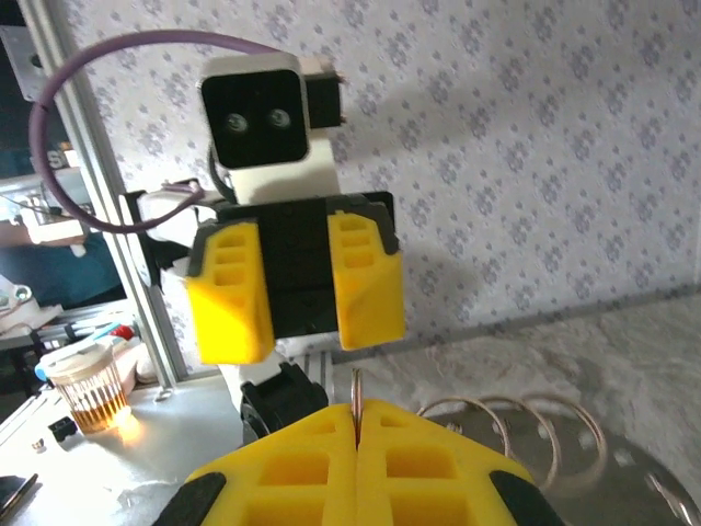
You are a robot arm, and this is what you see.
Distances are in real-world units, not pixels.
<question>distance between the spot at (514, 443) and the spot at (278, 147)? Reply in plain English.</question>
<answer>Just about 47.3 centimeters.</answer>
<question>Quick one: depth of the spot at (278, 147)? Reply in plain English.</question>
<answer>The camera is 18.6 centimeters from the spot at (278, 147).</answer>
<question>The spot at (156, 133) is how far from the camera? Reply in plain English.</question>
<answer>Somewhere near 67.2 centimeters.</answer>
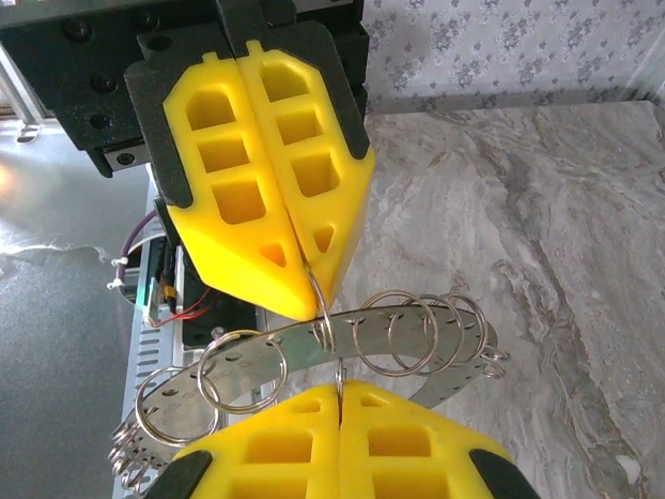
<question>distance between the spot at (484, 260) and the spot at (645, 223)? Reply in plain English.</question>
<answer>Just about 24.3 centimeters.</answer>
<question>Quick one: depth of the spot at (341, 215)? Reply in plain English.</question>
<answer>The camera is 10.0 centimeters from the spot at (341, 215).</answer>
<question>The spot at (639, 410) is how far from the camera? Reply in plain English.</question>
<answer>Somewhere near 38.4 centimeters.</answer>
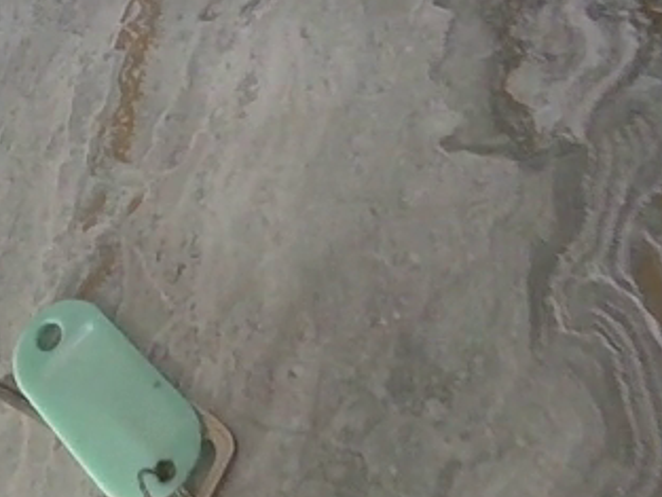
<question>distance between the spot at (417, 216) and the spot at (364, 356)? Reply in plain English.</question>
<answer>Just about 2.7 centimeters.</answer>
<question>Quick one: depth of the spot at (417, 216)? Reply in plain English.</question>
<answer>The camera is 15.1 centimeters from the spot at (417, 216).</answer>
<question>The spot at (24, 288) is how far from the camera? Reply in plain English.</question>
<answer>Somewhere near 16.7 centimeters.</answer>
